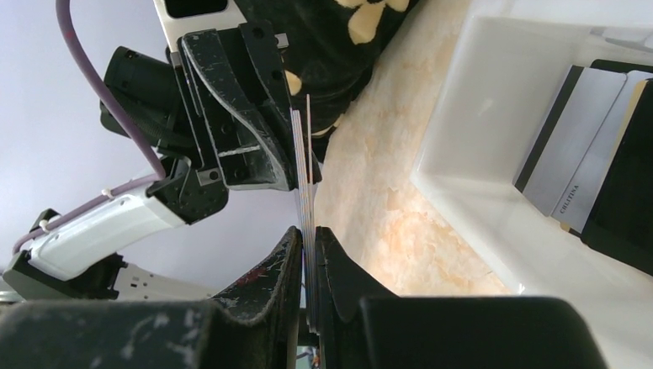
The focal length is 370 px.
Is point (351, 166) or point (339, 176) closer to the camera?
point (351, 166)

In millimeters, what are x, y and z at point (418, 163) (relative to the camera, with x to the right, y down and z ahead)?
(62, -14, 246)

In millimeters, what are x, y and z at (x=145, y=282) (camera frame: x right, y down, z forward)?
(-246, 134, 489)

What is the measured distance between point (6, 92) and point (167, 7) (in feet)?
2.023

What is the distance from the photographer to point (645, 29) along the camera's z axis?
12.3cm

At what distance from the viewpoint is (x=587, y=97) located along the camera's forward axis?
0.678 ft

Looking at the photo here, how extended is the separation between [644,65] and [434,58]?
0.232 m

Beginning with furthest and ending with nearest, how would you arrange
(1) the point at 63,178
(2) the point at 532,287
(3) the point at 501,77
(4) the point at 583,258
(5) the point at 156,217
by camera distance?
(1) the point at 63,178, (5) the point at 156,217, (3) the point at 501,77, (4) the point at 583,258, (2) the point at 532,287

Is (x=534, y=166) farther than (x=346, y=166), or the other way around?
(x=346, y=166)

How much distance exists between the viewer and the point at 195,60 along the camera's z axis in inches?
8.40

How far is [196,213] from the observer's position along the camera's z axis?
36.0 cm

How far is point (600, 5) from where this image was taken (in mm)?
137

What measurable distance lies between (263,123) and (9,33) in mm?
670

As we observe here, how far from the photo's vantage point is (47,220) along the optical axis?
39.3cm

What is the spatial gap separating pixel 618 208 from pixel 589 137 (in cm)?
4.3

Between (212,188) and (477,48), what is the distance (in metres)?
0.251

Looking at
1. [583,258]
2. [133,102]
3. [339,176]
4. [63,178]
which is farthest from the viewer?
[63,178]

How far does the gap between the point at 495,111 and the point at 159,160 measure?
293 millimetres

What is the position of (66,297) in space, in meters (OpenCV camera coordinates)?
(-0.293, 0.128, 0.402)

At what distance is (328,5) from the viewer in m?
0.382

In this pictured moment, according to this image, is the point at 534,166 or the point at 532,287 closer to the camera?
the point at 532,287

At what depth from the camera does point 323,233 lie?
13.5 cm

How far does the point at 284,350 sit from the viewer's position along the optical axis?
90 millimetres
